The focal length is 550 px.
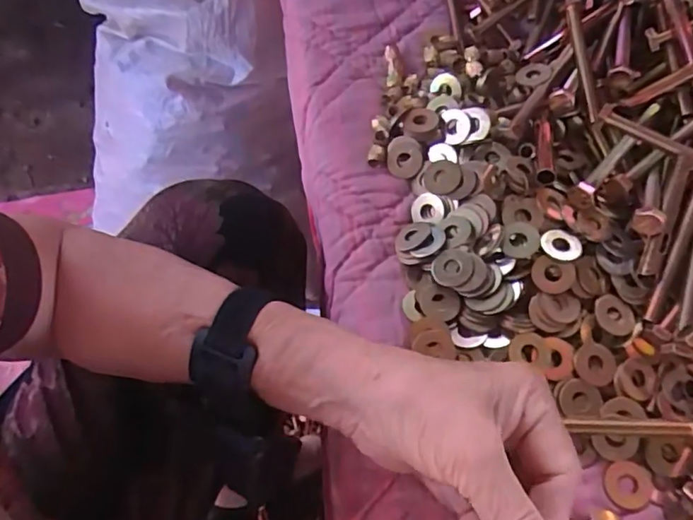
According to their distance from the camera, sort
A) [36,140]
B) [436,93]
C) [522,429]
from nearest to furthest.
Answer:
[522,429], [436,93], [36,140]

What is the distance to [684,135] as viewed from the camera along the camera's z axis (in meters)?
0.371

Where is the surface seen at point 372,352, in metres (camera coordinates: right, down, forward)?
(0.012, 0.043, 0.259)

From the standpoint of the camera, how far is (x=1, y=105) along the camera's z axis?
121.3cm

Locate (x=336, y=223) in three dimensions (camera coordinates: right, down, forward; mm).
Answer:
(-7, -24, 371)

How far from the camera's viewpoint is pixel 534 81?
399 millimetres

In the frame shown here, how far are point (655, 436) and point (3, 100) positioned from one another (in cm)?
138.6

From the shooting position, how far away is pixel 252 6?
59.2 cm

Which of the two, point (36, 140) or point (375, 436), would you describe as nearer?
point (375, 436)

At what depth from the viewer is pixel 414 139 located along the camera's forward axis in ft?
1.251

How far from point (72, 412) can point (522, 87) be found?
0.384 metres

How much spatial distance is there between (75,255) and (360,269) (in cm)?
16.6

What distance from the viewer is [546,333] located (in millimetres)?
328

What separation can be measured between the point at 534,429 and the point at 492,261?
0.126 meters

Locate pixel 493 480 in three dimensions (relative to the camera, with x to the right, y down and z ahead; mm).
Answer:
(57, 85, 214)

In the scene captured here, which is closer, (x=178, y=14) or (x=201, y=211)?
(x=201, y=211)

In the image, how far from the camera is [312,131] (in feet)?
1.330

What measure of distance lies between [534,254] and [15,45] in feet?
4.542

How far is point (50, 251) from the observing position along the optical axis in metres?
0.305

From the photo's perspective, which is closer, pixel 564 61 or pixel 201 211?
pixel 201 211

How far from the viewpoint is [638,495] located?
30.1 cm

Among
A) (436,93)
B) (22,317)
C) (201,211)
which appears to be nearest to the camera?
(22,317)

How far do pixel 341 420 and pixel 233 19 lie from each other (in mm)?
481
